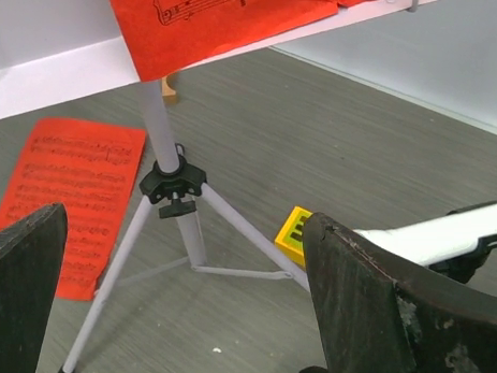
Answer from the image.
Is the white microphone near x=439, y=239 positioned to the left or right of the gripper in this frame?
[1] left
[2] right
2
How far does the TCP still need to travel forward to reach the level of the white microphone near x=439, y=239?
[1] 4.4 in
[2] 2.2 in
1
